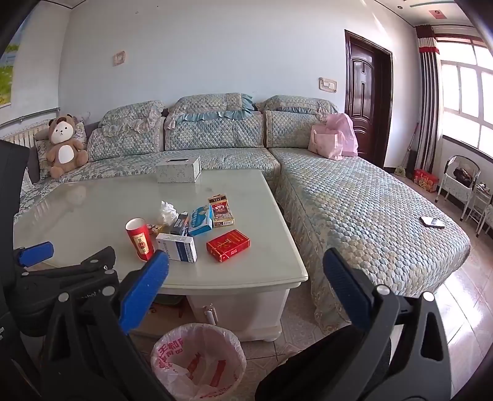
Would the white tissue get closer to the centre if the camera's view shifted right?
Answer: No
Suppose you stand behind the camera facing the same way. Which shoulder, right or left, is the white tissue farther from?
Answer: Right
